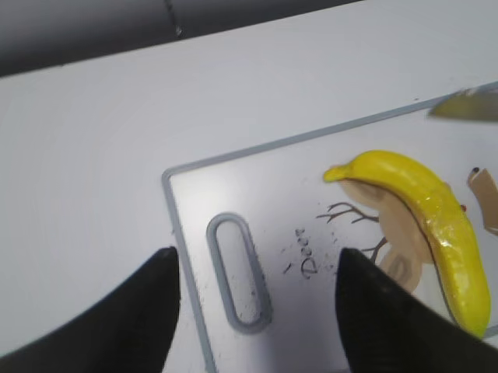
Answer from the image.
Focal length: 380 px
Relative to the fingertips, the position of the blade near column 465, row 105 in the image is higher.
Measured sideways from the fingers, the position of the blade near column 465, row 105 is 20.2 cm to the right.
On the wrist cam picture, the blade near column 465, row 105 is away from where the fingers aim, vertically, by 0.6 cm up.
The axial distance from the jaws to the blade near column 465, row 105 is 26.9 cm.
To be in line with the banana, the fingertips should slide 15.6 cm to the right.
